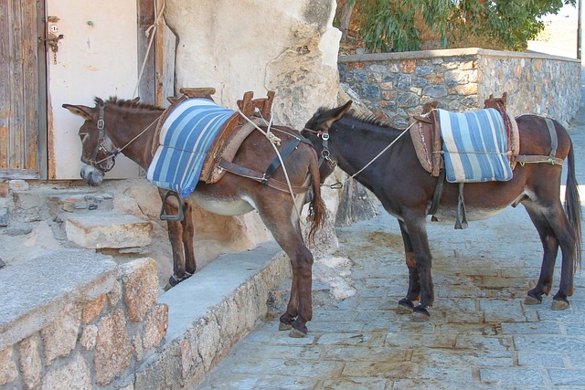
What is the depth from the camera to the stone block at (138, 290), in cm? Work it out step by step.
Edges: (131, 260), (141, 321)
Physical size across the line of sight ≈ 30.5 cm
Size in pixels = sqrt((141 - 131)^2 + (321 - 260)^2) = 62 px
Focal length ≈ 690 px
Depth = focal length * physical size / size in pixels = 690 * 30.5 / 62 = 339.4 cm
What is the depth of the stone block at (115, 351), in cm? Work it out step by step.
Edges: (114, 309), (108, 383)
Physical size across the line of sight ≈ 34.0 cm
Size in pixels = sqrt((114 - 108)^2 + (383 - 309)^2) = 74 px
Depth = focal length * physical size / size in pixels = 690 * 34.0 / 74 = 317.0 cm
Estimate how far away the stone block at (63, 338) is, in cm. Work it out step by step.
Edges: (80, 306), (46, 364)
Physical size across the line of sight ≈ 27.1 cm
Size in pixels = sqrt((80 - 46)^2 + (364 - 306)^2) = 67 px
Depth = focal length * physical size / size in pixels = 690 * 27.1 / 67 = 279.1 cm
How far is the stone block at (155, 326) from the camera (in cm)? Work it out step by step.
Edges: (159, 303), (150, 348)
Physical size across the line of sight ≈ 24.2 cm
Size in pixels = sqrt((159 - 150)^2 + (348 - 303)^2) = 46 px
Depth = focal length * physical size / size in pixels = 690 * 24.2 / 46 = 363.0 cm
